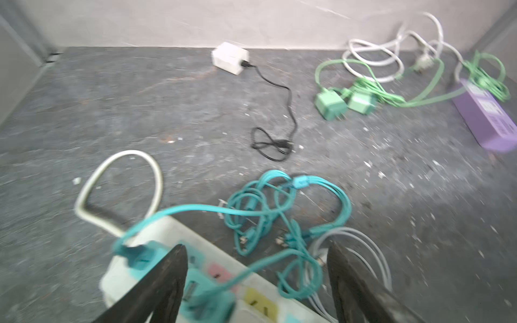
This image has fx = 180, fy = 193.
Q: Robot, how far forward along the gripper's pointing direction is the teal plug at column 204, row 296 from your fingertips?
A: approximately 0.013 metres
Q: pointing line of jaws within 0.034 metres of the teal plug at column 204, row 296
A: no
